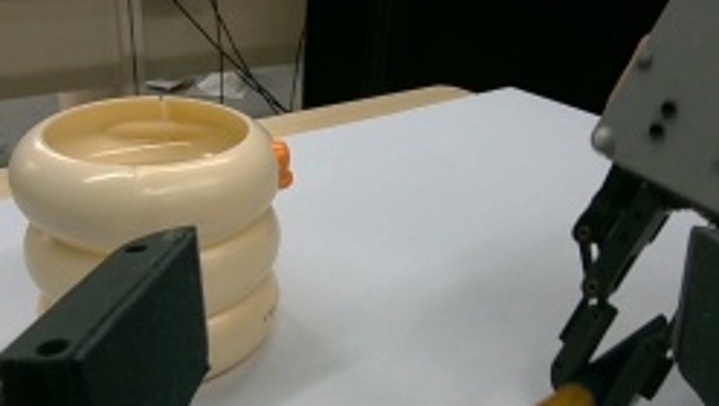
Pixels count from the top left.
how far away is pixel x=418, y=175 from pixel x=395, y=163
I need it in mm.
26 mm

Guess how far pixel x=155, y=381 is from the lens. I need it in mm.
83 mm

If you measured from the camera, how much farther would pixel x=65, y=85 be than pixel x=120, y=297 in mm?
1578 mm

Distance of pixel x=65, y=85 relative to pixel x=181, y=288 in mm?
1751 mm

